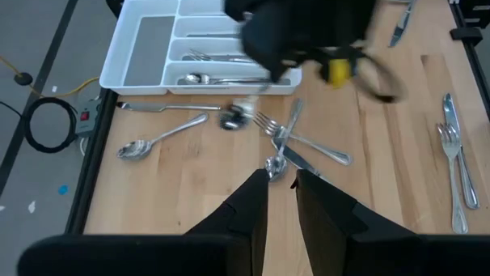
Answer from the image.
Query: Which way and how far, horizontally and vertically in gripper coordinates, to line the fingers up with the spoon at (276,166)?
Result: 15 millimeters right, 148 millimeters down.
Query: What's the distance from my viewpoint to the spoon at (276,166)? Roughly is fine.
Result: 454 millimeters.
